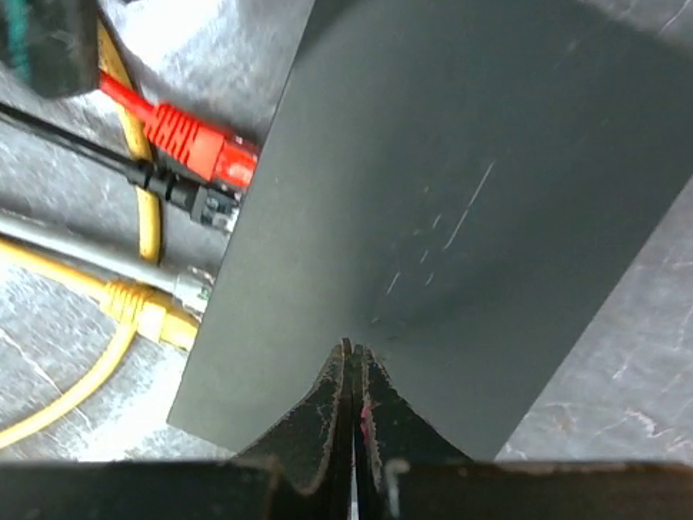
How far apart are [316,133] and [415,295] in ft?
0.168

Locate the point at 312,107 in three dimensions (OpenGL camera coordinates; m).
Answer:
(-0.009, 0.038, -0.143)

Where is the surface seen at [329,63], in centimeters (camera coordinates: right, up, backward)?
(-0.4, 4.8, -14.0)

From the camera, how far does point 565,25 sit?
134 millimetres

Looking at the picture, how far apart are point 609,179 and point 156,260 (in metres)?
0.140

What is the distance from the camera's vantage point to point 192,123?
0.506 feet

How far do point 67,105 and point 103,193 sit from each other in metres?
0.028

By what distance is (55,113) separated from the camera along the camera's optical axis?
175 mm

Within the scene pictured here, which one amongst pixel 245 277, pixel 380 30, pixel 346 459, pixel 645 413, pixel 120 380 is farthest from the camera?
pixel 120 380

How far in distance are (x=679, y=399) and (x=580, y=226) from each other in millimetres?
81

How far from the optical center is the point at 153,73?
16.8cm

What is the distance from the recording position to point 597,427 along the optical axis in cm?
19.0

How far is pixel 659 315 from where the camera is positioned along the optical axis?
173mm

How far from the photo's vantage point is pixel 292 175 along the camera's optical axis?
149 millimetres

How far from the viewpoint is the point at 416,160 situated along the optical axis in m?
0.144

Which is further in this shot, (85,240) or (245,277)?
(85,240)

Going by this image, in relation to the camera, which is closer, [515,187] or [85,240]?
[515,187]

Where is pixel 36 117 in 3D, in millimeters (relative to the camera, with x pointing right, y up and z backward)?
(-95, 44, -175)

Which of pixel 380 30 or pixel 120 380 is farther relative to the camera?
pixel 120 380

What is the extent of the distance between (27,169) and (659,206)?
191 millimetres

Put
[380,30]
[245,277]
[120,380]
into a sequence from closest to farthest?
[380,30] → [245,277] → [120,380]

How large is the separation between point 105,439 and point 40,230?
87 millimetres

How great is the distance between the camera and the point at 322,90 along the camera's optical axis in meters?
0.142
